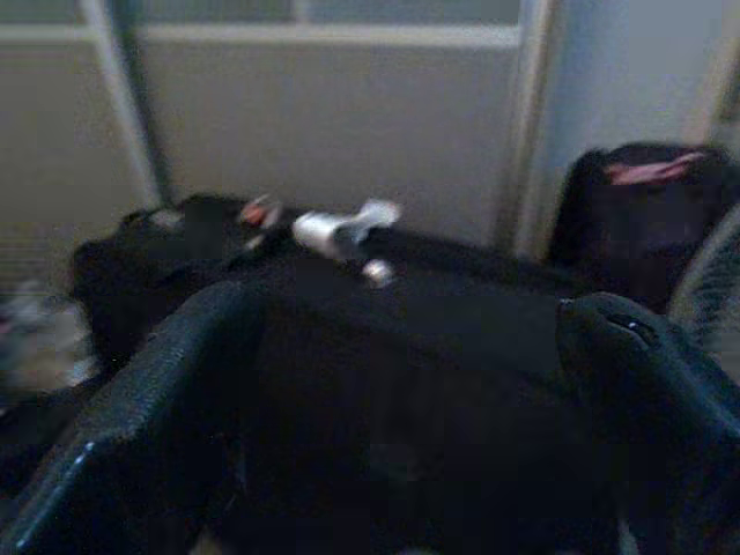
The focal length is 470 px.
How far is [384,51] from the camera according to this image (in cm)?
62.7

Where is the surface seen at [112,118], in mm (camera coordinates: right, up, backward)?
(-431, 261, -775)

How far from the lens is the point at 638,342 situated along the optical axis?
0.248ft

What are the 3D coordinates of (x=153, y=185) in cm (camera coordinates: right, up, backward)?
(-38.5, 15.8, -82.0)

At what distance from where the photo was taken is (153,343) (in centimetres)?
7.3

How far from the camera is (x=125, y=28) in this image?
727 millimetres

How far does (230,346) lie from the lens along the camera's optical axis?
79 millimetres

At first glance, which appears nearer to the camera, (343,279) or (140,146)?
(343,279)

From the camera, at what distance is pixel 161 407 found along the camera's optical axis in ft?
0.20

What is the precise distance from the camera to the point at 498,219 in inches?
26.52

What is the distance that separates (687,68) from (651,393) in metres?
1.13

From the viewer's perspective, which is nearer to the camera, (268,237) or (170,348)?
(170,348)

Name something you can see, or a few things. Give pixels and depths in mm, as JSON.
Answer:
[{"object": "case", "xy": [394, 348], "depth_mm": 420}]

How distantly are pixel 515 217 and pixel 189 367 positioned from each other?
64.0 centimetres

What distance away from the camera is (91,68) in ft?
2.44

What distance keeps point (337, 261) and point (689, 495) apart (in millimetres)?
488

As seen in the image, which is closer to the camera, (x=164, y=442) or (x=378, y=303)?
(x=164, y=442)

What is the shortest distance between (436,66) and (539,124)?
0.15 m
